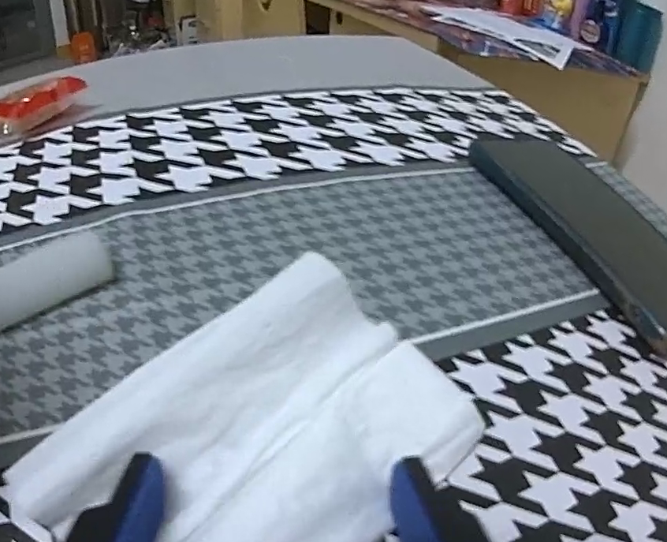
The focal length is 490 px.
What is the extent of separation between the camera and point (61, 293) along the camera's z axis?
6.19 inches

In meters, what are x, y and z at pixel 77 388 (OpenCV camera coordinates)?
(-0.080, 0.035, 0.133)

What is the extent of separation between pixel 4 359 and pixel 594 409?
0.684 ft

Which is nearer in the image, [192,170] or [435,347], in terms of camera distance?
[435,347]

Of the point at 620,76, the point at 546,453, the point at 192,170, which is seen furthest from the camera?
the point at 620,76

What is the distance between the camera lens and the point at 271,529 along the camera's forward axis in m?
0.10

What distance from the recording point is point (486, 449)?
134 mm

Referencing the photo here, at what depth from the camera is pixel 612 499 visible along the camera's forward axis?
123mm

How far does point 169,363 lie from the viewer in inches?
5.05

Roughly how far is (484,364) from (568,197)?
12.6 cm

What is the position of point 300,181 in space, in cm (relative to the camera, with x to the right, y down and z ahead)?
(-1.5, -4.5, 23.6)

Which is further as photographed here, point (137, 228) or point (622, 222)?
point (622, 222)

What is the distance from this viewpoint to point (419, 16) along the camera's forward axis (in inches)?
25.96

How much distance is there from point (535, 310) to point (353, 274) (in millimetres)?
76

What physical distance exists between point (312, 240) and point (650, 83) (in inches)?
38.80

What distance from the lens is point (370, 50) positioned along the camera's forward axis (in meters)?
0.45

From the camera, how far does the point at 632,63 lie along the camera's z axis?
78.1cm
